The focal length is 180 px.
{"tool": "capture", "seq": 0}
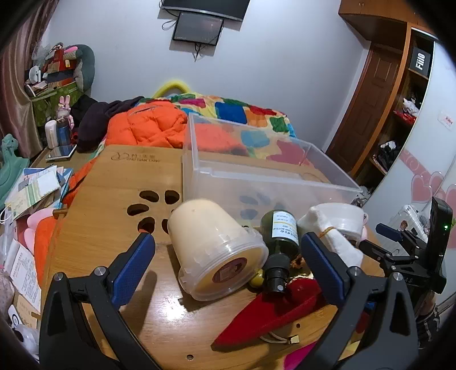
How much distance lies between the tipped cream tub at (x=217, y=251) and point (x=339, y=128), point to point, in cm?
It's about 263.6 centimetres.
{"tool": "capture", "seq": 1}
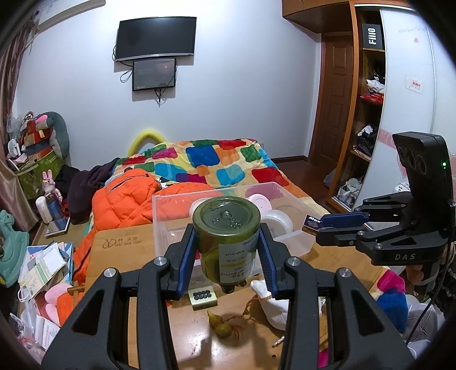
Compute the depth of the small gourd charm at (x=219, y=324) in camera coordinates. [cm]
Approximately 15.5 centimetres.
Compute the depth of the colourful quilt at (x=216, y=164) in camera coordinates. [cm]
Roughly 87.5 centimetres.
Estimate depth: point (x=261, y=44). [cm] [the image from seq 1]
148.3 centimetres from the camera.
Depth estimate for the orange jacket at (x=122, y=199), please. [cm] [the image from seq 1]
39.3 centimetres.
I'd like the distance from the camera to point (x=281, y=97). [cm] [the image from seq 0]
Close to 173.6 centimetres.
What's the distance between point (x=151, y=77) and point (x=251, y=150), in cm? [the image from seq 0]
The distance is about 155.2 centimetres.
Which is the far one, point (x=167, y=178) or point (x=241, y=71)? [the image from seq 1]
Point (x=241, y=71) is further.
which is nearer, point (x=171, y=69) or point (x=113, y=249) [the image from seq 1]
It's point (x=113, y=249).
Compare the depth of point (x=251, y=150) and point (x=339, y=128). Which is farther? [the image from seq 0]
Point (x=339, y=128) is the more distant one.
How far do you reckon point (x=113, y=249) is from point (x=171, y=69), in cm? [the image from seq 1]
Estimated: 154.4 centimetres.
